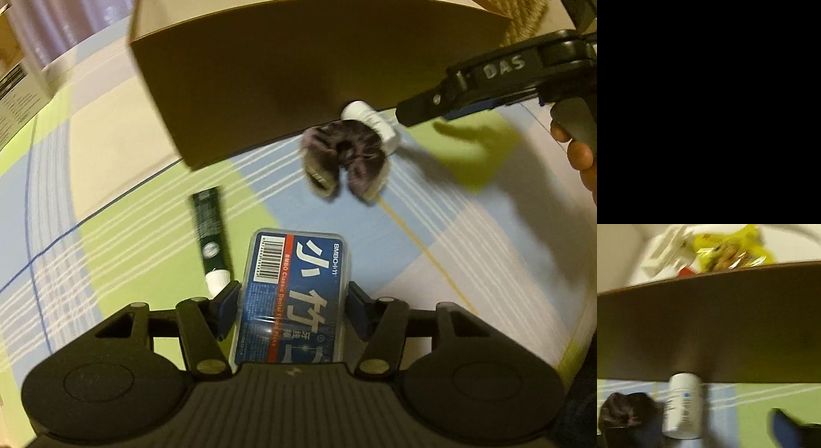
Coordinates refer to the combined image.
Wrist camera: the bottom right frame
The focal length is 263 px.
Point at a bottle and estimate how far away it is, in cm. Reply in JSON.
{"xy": [684, 409], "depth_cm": 18.7}
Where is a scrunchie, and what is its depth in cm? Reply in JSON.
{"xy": [625, 409], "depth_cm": 19.3}
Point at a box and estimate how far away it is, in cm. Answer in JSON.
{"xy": [749, 332], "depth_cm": 14.0}
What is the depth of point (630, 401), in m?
0.196
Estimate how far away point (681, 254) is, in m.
0.300
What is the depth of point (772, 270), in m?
0.097
